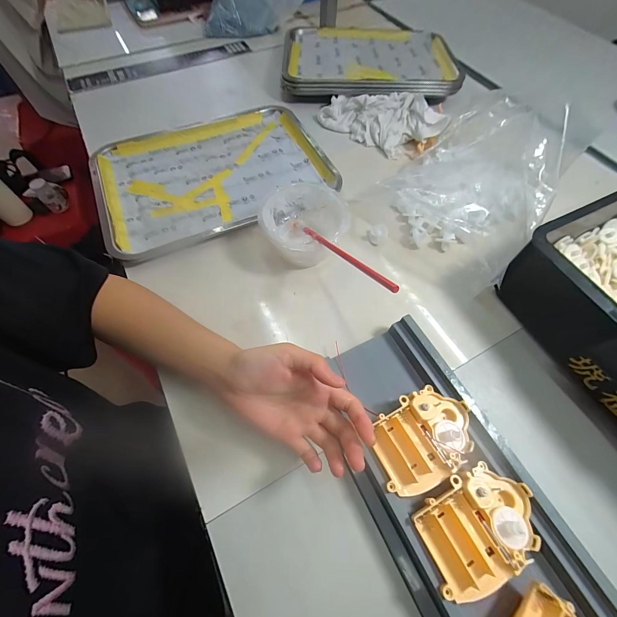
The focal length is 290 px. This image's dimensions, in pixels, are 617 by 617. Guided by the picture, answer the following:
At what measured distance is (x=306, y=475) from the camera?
0.938 feet

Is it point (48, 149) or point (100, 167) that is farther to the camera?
point (48, 149)

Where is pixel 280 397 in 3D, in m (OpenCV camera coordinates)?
(-0.025, 0.081, 0.262)

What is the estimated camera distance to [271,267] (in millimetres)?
401

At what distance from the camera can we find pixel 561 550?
235 millimetres

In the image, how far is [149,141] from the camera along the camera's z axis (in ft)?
1.622

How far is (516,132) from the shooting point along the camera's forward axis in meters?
0.387

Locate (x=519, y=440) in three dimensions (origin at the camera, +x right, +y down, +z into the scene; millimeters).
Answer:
(228, 142, 311)

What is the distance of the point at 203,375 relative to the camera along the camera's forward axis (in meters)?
0.275

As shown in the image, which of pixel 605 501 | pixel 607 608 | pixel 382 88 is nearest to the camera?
pixel 607 608

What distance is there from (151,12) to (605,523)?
4.405 feet

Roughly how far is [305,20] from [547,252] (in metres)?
0.917

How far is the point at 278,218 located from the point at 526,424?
0.391 m

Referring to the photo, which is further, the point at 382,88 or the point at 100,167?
the point at 382,88

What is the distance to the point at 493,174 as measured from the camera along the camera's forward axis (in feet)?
1.384

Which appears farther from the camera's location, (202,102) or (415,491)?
(202,102)

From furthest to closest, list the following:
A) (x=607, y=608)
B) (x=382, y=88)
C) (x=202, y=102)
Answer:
(x=202, y=102)
(x=382, y=88)
(x=607, y=608)

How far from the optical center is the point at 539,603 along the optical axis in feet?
0.727

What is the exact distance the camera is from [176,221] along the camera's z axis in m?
0.431

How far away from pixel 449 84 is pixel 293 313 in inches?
21.21

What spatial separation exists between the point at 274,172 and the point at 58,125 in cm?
96.1

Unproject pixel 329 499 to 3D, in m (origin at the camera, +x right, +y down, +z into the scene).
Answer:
(0.020, 0.184, 0.278)

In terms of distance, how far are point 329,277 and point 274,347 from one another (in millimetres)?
164
